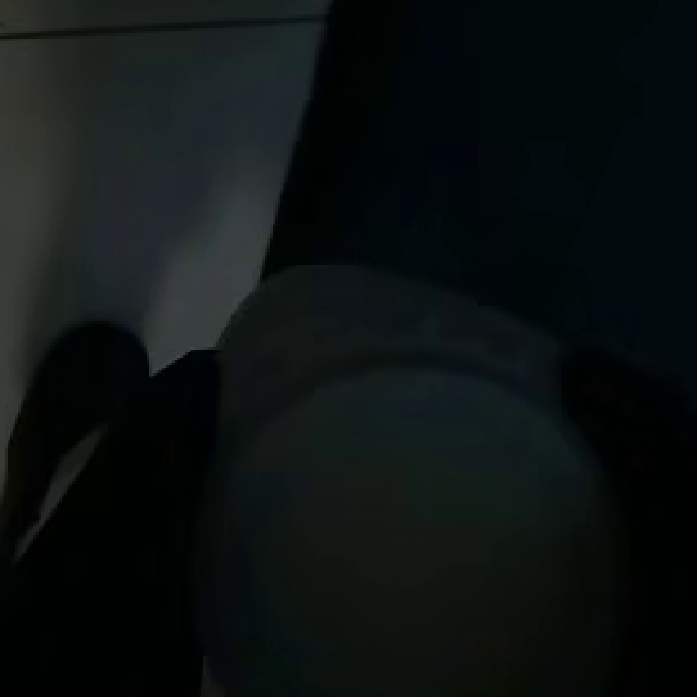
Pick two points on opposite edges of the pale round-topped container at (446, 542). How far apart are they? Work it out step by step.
Actual size ≈ 3.7 cm
Endpoints: (200, 510), (626, 567)
Size in pixels = √((626 - 200)² + (567 - 510)²) = 430 px
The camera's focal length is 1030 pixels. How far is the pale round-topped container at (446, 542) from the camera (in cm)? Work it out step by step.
Depth = focal length · actual size / size in pixels = 1030 · 3.7 / 430 = 8.9 cm
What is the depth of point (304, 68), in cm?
65.3
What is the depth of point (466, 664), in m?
0.087
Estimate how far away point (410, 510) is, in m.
0.088
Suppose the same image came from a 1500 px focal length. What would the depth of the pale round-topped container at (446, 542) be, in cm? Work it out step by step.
Depth = focal length · actual size / size in pixels = 1500 · 3.7 / 430 = 12.9 cm
